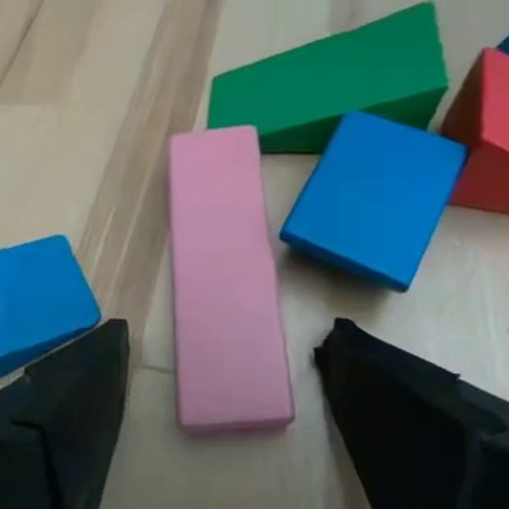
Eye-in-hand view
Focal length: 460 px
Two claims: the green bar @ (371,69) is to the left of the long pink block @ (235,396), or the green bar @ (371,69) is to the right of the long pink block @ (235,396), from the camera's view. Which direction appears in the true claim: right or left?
Right
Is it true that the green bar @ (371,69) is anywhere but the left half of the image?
Yes
